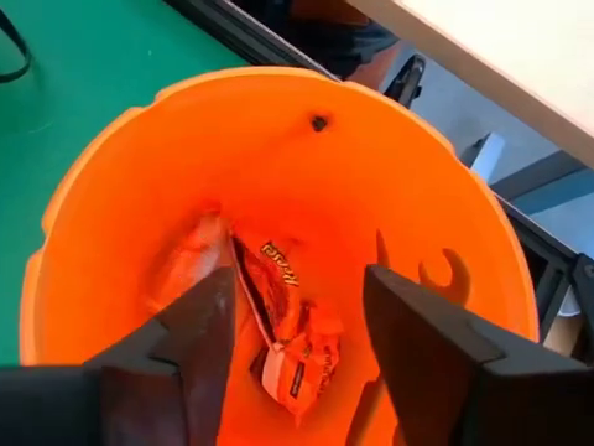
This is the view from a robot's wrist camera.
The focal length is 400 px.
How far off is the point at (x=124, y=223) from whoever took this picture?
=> 17.7 cm
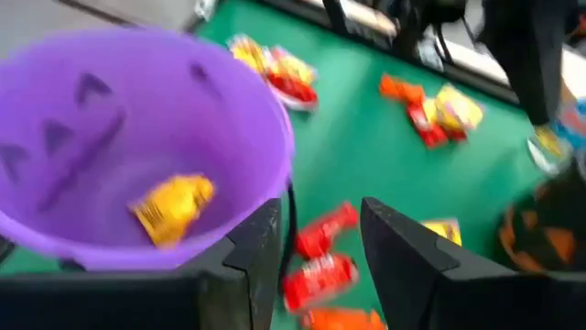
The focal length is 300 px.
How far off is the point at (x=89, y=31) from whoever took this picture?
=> 20.2 cm
